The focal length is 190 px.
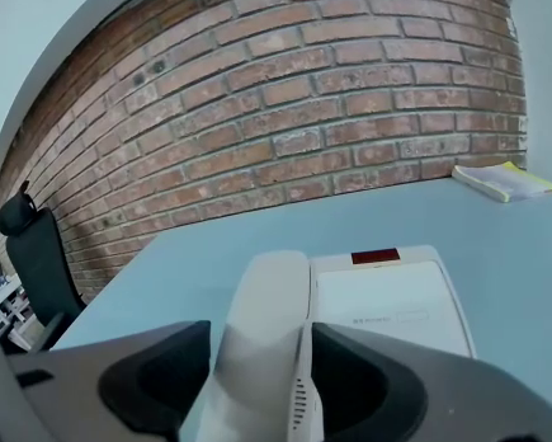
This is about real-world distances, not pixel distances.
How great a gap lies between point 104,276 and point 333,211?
41.98 inches

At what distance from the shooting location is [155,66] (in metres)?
0.361

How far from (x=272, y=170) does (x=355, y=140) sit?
212 millimetres

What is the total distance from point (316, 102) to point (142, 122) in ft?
1.485

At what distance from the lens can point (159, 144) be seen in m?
0.451

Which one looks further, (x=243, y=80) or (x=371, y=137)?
(x=371, y=137)

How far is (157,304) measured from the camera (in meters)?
0.266

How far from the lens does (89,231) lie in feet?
1.998

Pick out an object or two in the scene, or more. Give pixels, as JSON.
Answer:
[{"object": "telephone handset", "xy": [268, 358]}]

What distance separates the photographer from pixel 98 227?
0.594 m

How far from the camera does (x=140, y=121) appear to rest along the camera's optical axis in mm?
424

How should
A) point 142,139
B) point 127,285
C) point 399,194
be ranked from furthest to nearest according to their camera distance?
point 142,139 > point 399,194 > point 127,285

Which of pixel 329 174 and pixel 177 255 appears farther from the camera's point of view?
pixel 329 174

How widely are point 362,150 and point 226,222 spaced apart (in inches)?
15.11

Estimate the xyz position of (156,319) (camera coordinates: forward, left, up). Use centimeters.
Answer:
(23.8, 18.0, -14.9)

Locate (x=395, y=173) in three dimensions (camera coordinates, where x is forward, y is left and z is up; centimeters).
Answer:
(44.0, -29.9, 12.1)

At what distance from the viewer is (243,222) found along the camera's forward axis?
1.547 ft

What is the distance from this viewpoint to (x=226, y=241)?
405mm
